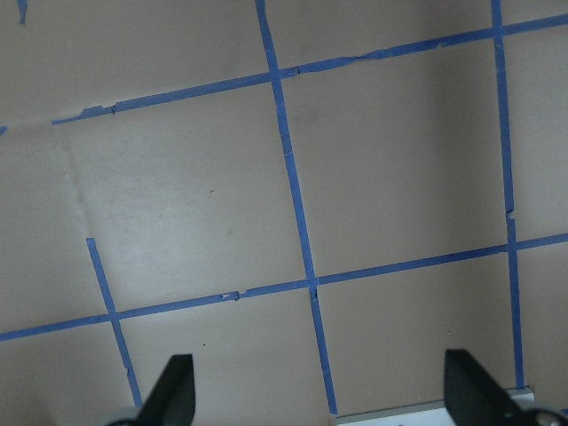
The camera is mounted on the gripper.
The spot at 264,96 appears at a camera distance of 44.7 centimeters.
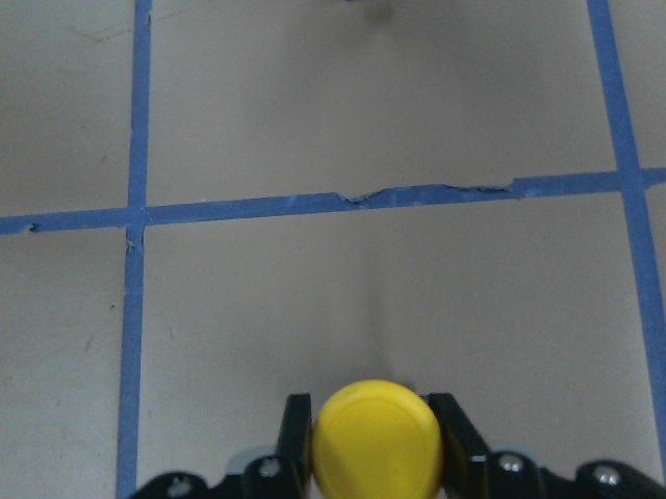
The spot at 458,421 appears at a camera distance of 13.6 centimeters.
